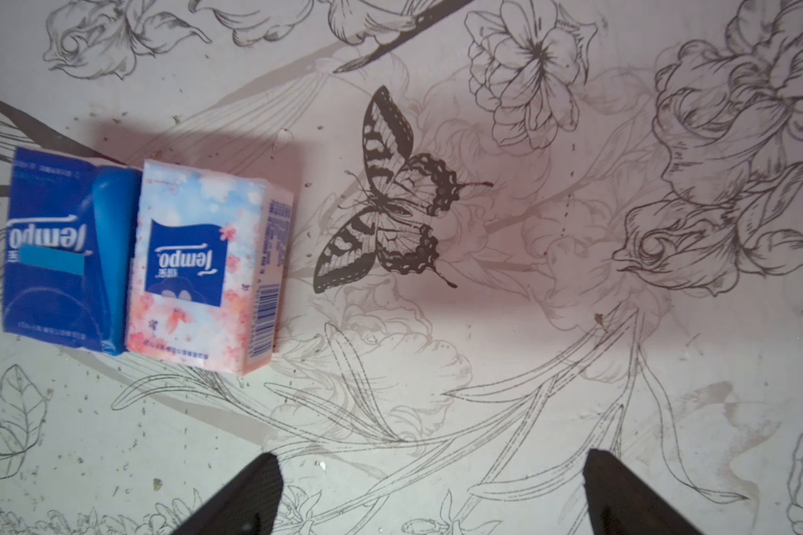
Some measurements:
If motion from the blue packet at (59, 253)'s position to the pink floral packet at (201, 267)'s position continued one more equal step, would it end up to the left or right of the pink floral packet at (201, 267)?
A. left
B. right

B

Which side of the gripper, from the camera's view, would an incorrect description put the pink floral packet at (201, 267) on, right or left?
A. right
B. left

A

